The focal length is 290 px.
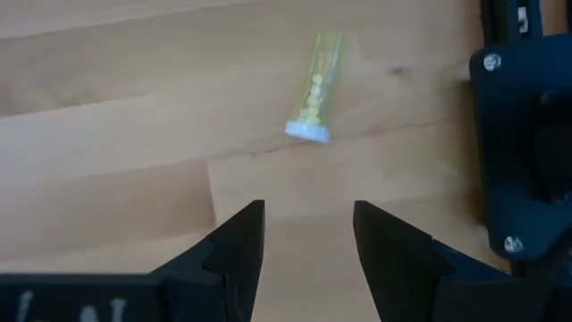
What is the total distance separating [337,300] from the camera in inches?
7.69

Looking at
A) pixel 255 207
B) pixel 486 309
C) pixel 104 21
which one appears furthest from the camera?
pixel 104 21

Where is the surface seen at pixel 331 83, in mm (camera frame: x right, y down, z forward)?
(29, -48, 184)

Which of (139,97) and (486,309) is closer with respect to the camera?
(486,309)

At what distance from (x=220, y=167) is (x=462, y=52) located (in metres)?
0.170

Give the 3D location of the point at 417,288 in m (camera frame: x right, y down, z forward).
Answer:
(0.031, 0.031, 0.069)

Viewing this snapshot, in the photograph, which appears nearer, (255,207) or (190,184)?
(255,207)

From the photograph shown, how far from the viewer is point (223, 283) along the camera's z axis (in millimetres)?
55

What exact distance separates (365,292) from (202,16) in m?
0.209

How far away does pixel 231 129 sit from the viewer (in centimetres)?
18.6

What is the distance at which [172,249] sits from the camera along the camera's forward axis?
19.3cm

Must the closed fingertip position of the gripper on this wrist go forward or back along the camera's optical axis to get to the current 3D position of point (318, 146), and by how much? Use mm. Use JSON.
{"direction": "forward", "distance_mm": 78}

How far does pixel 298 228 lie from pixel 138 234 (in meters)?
0.107

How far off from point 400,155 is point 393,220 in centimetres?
11.3

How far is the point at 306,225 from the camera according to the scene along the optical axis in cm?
19.1

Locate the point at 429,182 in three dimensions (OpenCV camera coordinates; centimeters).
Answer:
(9.4, 1.5, 18.9)

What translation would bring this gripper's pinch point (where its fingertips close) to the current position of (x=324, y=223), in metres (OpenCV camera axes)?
(0.015, 0.024, 0.082)

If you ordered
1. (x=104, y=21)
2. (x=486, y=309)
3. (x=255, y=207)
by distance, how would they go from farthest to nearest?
(x=104, y=21)
(x=255, y=207)
(x=486, y=309)

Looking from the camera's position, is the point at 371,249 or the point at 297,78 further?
the point at 297,78

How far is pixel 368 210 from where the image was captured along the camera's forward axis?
0.097m

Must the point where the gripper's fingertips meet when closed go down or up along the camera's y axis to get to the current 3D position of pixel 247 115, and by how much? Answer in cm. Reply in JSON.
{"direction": "up", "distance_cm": 4.6}

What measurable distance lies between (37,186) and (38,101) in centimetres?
5.6

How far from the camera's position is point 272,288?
0.195 m

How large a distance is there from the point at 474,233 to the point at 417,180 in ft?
0.174

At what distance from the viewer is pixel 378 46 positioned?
18.2 centimetres

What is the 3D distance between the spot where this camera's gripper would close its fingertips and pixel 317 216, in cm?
8.4

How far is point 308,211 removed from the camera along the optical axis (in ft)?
0.625
